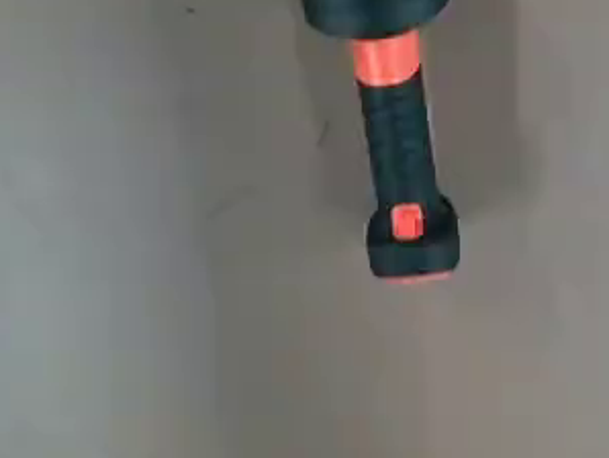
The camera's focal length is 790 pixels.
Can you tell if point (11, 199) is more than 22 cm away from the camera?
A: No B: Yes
B
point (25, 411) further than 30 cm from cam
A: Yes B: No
A
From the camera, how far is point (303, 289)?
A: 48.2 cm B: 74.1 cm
A
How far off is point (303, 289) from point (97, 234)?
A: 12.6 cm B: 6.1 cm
A
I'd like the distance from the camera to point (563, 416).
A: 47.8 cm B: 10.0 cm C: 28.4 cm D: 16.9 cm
A
